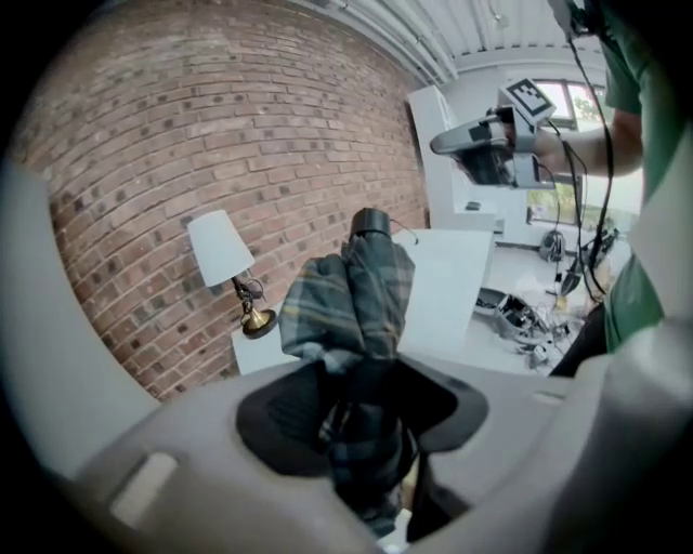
Work out how much farther the spot at 484,193 lies from the camera than the spot at 292,188 does. No need to be exact. 33 inches.
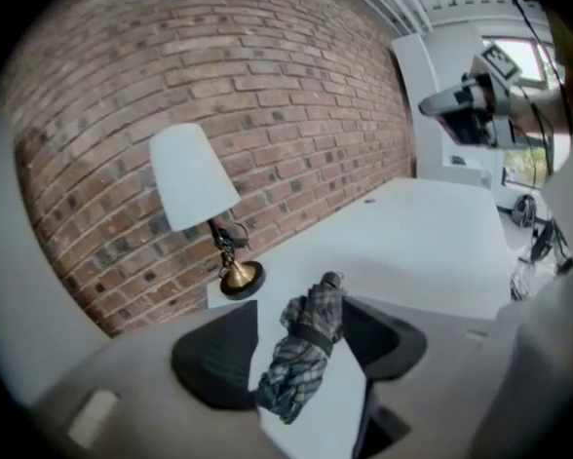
Work out how much farther the spot at 290,182 lies from the camera than the spot at 317,283 does. No need to be exact. 7 inches.
